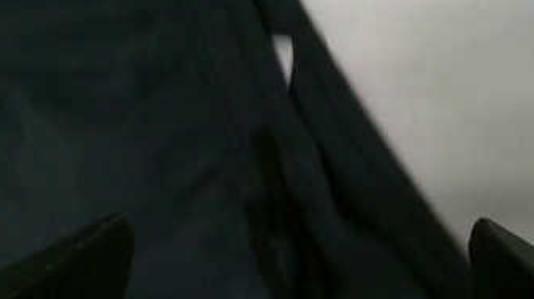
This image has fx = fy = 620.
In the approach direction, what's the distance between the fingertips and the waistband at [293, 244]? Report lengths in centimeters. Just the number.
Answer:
8.5
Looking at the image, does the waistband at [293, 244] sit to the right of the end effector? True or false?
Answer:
false
